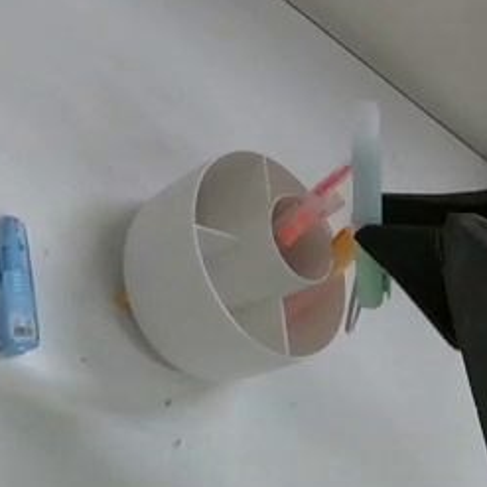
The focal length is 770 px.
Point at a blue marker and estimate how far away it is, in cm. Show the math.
Location: (18, 336)
Endpoints: (12, 217), (16, 353)
Size in pixels = √((16 − 12)² + (353 − 217)²) = 136 px
True size ≈ 8.3 cm
Distance = focal length × true size / size in pixels = 770 × 8.3 / 136 = 47.0 cm
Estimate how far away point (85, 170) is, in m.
0.553
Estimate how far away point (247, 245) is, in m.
0.490
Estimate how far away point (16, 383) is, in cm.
44.6
